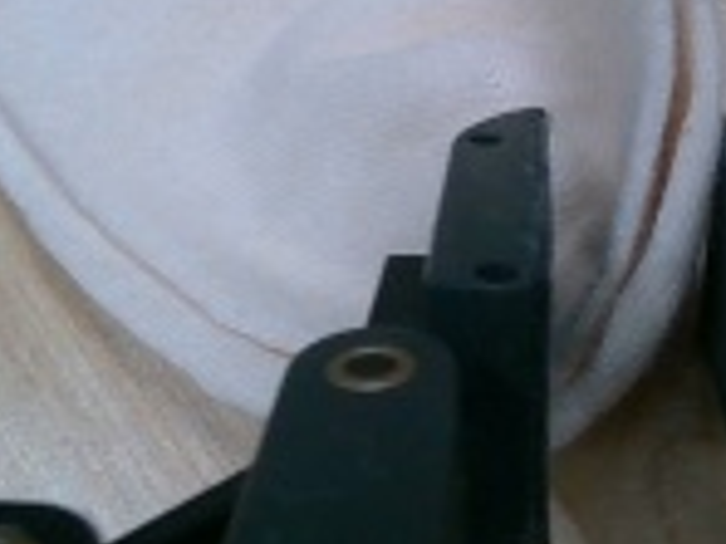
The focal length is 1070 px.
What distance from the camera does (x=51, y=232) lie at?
11.6cm

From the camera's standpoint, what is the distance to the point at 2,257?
0.423 ft

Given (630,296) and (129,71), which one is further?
(129,71)

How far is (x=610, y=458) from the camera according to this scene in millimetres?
99

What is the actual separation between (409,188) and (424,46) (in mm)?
15

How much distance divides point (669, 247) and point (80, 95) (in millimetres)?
66

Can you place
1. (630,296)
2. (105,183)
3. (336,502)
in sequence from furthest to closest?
(105,183)
(630,296)
(336,502)

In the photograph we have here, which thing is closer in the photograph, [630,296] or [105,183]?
[630,296]

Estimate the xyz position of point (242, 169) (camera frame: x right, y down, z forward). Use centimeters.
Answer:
(-1.1, -1.1, 11.0)

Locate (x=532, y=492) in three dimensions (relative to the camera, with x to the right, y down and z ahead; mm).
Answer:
(12, 15, 75)

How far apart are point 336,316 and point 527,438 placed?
1.29 inches

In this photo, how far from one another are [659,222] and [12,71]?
0.244ft

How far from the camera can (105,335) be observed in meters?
0.117

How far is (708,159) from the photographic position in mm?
93

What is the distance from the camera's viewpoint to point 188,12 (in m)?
0.118

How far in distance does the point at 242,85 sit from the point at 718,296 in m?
0.053

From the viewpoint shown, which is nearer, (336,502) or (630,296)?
(336,502)

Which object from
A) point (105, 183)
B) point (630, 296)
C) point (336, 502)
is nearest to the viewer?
point (336, 502)

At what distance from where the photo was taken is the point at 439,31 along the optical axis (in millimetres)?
107

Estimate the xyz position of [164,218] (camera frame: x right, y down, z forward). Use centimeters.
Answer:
(-1.9, -0.6, 11.1)

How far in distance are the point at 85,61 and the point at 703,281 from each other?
70mm

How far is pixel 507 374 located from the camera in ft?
0.241

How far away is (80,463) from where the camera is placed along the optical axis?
0.390ft
